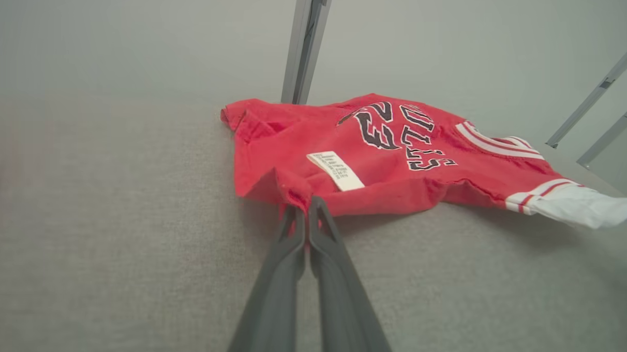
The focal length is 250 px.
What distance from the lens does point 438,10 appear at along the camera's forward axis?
1.955ft

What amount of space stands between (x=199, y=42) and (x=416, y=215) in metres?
0.536

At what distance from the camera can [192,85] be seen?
0.568 meters

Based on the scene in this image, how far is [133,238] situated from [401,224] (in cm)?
19.3

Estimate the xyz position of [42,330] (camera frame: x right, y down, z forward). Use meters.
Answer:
(-0.122, 0.069, 0.101)

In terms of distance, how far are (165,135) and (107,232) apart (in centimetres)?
10.7

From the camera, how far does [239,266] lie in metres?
0.148

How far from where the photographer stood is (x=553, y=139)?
0.984 metres

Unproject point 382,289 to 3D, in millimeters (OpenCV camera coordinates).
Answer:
(45, 74, 161)

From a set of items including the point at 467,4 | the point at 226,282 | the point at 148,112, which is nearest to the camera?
the point at 226,282

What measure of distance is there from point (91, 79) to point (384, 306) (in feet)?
2.211

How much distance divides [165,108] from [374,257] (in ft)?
0.817

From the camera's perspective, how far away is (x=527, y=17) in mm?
654

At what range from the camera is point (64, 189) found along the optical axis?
0.511 feet

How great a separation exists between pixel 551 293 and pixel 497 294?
0.196 ft

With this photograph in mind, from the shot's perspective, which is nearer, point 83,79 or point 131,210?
point 131,210

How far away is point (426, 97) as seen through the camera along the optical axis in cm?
74.8

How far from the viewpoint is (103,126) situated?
214mm

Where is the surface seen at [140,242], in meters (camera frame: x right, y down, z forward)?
(-0.101, 0.039, 0.143)

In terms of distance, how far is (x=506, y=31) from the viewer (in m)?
0.667

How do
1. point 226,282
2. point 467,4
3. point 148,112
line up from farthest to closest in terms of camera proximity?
point 467,4
point 148,112
point 226,282

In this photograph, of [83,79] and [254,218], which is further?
[83,79]
